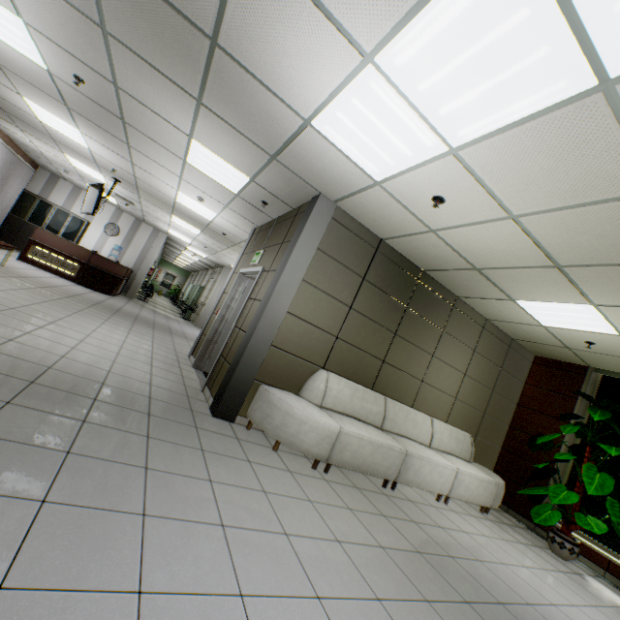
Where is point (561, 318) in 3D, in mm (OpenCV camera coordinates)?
(3785, 124, 4668)

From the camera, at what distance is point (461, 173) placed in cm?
282

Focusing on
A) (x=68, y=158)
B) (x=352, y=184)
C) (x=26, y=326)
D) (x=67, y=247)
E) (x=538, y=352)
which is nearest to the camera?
(x=352, y=184)

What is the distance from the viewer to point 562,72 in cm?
176

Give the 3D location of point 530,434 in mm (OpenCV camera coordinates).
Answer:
(4577, 2585, 6438)

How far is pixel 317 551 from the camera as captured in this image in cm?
221

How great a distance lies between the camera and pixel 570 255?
3221 mm

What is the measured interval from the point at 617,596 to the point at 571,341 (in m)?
3.57

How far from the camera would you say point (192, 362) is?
249 inches

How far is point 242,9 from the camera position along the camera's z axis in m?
2.25

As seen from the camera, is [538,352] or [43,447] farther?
[538,352]

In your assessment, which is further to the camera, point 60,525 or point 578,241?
point 578,241

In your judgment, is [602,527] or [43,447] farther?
[602,527]

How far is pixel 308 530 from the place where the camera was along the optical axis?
242 cm

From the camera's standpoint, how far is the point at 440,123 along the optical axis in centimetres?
242

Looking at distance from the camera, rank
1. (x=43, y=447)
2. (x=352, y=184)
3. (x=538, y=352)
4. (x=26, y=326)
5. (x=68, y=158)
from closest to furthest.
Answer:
(x=43, y=447)
(x=352, y=184)
(x=26, y=326)
(x=538, y=352)
(x=68, y=158)

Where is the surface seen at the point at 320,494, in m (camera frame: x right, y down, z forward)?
(0.10, 1.86, 3.13)

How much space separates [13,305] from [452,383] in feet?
24.3

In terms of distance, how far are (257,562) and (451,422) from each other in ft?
17.0

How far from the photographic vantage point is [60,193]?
12.4 metres

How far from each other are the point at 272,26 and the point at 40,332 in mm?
4385

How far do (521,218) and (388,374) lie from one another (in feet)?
9.84

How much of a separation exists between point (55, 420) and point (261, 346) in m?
2.21
